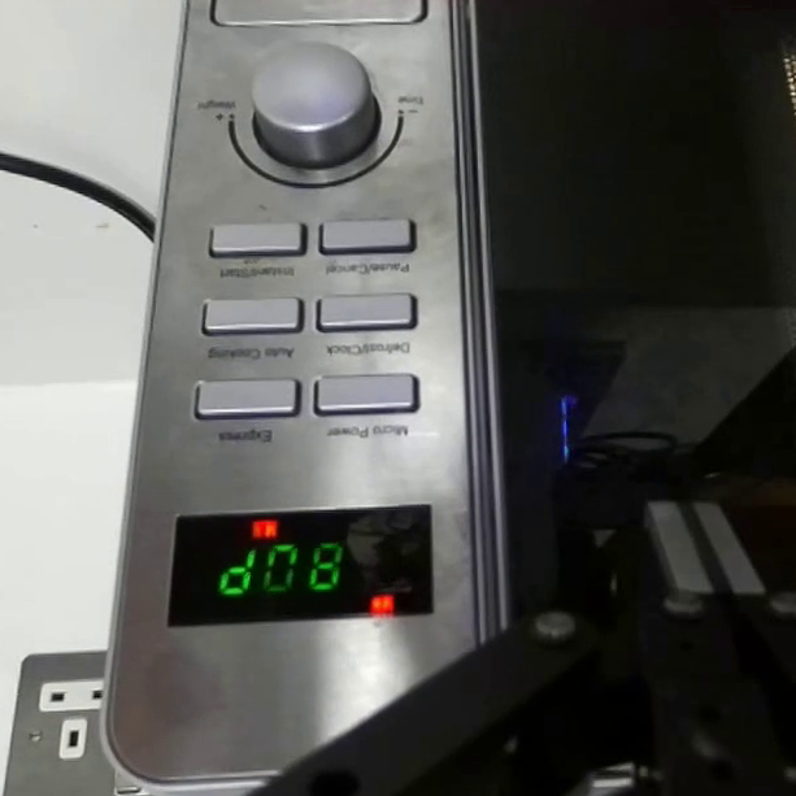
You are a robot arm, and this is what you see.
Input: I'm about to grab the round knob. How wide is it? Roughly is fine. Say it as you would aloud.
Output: Three centimetres
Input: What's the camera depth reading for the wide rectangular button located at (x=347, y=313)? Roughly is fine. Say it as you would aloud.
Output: Twenty-one centimetres
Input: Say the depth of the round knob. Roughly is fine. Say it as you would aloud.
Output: Twenty-three centimetres
